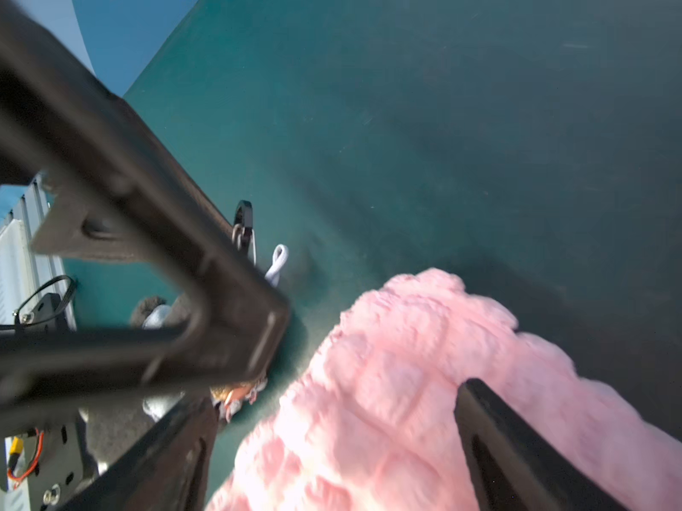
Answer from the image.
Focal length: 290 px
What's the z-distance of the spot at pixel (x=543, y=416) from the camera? 0.110 meters
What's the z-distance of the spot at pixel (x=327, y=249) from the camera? 0.210 meters
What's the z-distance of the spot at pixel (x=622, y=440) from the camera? 0.104 meters
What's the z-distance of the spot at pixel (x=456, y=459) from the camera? 0.109 meters
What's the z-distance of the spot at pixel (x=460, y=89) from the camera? 0.204 meters
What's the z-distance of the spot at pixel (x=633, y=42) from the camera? 0.172 meters
